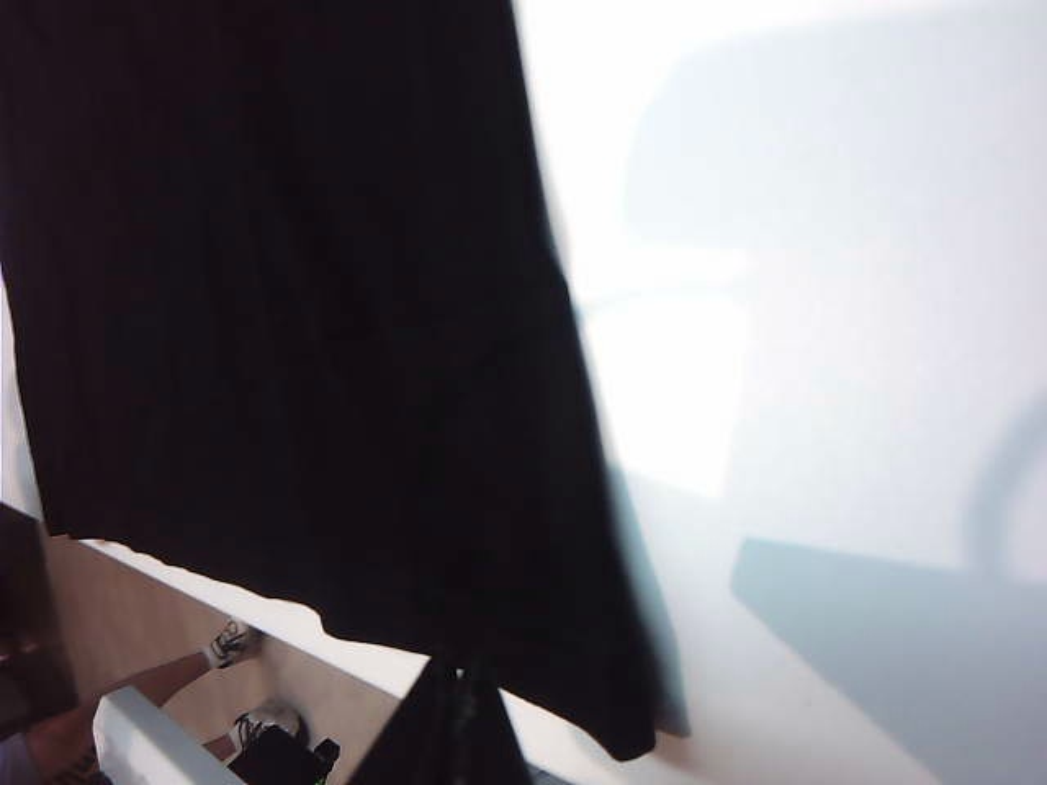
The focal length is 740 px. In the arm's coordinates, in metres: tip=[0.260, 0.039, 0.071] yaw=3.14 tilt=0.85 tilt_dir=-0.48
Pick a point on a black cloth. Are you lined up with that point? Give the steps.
Black cloth: pixel (303, 380)
Where the gripper would land if it went straight down: (683, 570)
Offset right in the picture: about -0.126 m
Offset up in the picture: about 0.016 m
Picture right, in the arm's axes = (cos(yaw), sin(yaw)) = (cos(3.14), sin(3.14)) = (-1.000, 0.002)
Picture up, in the arm's axes = (-sin(yaw), cos(yaw)) = (-0.002, -1.000)
Move = offset right * picture right + offset up * picture up = -0.126 * (-1.000, 0.002) + 0.016 * (-0.002, -1.000) = (0.126, -0.016) m
Goal = tip + move = (0.260, 0.039) + (0.126, -0.016) = (0.386, 0.023) m
Length of the move = sqrt(0.126^2 + (-0.016)^2) = 0.127 m
Lined up (within 0.02 m)? 0.127 >= 0.02, so no
